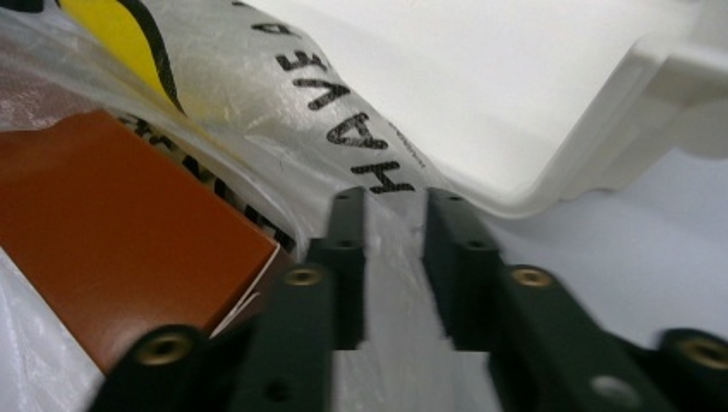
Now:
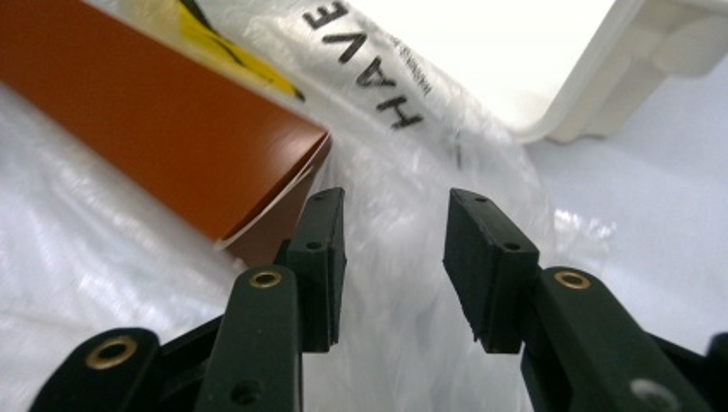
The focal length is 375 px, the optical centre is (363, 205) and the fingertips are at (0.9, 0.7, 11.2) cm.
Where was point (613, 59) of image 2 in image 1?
[617, 132]
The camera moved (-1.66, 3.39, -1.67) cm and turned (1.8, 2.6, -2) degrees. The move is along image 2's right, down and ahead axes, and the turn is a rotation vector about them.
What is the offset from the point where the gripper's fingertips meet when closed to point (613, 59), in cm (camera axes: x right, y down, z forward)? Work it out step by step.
Same point in image 1: (617, 132)
Lens distortion: small
Without the rotation = (617, 132) rotated by (-1.8, -2.6, 2) degrees = (594, 154)
Disparity in y = 154 - 59 = 95 px
Pixels from centre = 154 - 205 = -51 px
Depth = (focal length * move down - pixels from centre * move ahead) / disparity = (375 * 3.39 - (-51) * (-1.67)) / 95 = (1271.25 - 85.17) / 95 = 1186.08 / 95 = 12.5 cm
Right of the camera ≈ 8.5 cm
Down from the camera ≈ -4.9 cm
From the fingertips = (right, down, depth) - fingertips = (8.5, -4.9, 12.5) - (0.9, 0.7, 11.2) = (7.6, -5.6, 1.3) cm
If I closed now, would that point be between the fingertips? no
